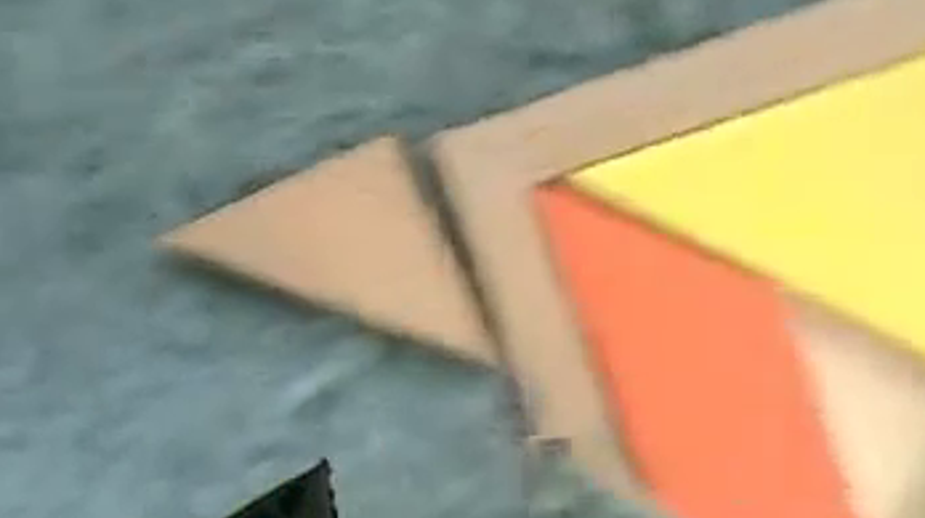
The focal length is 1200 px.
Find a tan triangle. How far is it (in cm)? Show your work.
Position in the image: (344, 235)
Edge pixels: (323, 306), (386, 137)
Apparent size = sqrt((386 - 323)^2 + (306 - 137)^2) = 180 px
True size: about 2.4 cm
Distance from the camera = focal length * true size / apparent size = 1200 * 2.4 / 180 = 16.0 cm
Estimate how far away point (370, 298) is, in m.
0.161
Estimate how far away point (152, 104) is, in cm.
16.6
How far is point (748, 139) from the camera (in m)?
0.154
